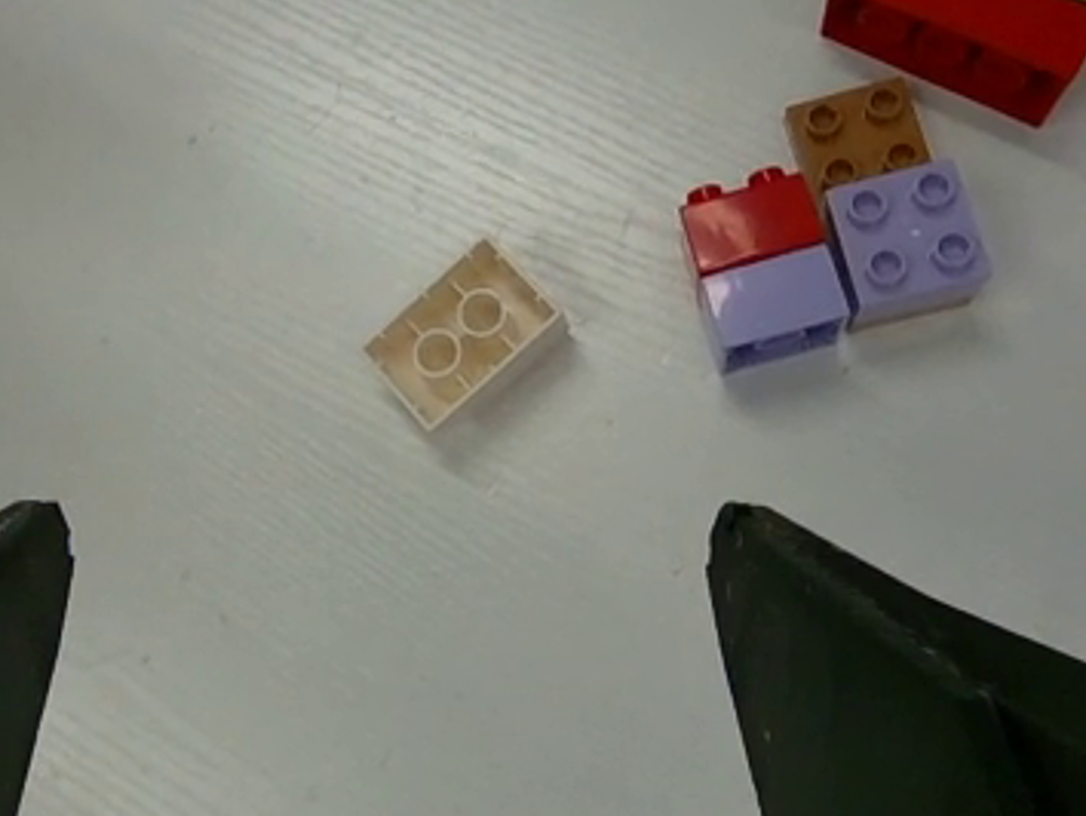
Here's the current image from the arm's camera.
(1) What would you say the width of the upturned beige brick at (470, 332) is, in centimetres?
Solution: around 3.3 centimetres
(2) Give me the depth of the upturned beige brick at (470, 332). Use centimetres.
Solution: around 32.0 centimetres
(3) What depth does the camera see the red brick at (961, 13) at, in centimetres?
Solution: around 29.6 centimetres
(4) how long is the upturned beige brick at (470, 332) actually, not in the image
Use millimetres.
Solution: around 48 millimetres
